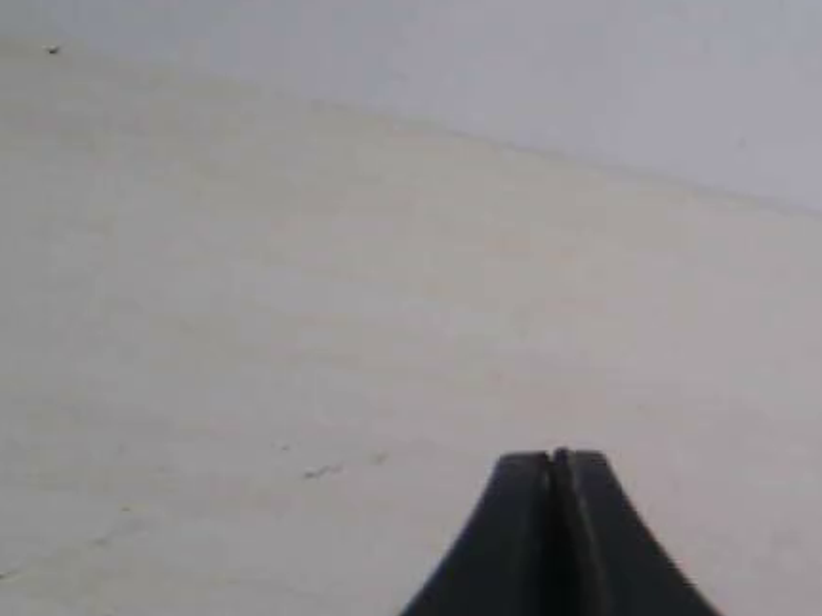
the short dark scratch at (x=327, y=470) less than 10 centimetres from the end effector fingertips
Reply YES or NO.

NO

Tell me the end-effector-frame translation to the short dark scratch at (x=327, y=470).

8.7 centimetres to the left / 13.3 centimetres down / 22.1 centimetres forward

